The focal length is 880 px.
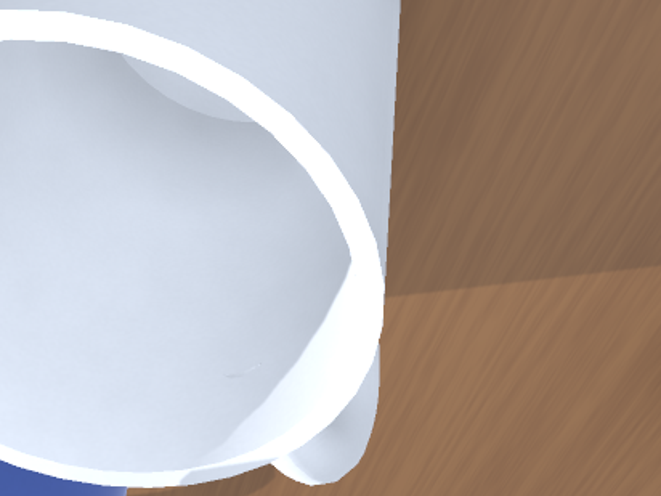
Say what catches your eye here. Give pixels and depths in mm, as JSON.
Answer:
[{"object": "mug", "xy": [132, 190], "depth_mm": 168}]

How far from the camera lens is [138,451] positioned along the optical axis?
4.83 inches

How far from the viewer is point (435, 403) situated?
9.92 inches

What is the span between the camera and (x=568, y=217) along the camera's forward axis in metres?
0.211

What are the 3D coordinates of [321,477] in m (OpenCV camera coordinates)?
(-0.001, 0.036, 0.142)

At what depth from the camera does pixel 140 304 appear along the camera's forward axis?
0.147 meters

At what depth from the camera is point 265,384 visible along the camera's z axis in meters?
0.125

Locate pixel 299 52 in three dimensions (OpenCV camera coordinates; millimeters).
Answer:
(-3, -22, 96)

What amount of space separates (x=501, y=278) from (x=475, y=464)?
71 millimetres

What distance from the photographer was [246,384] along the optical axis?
128 mm

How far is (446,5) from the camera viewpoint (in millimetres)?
182

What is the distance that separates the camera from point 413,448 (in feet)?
0.866
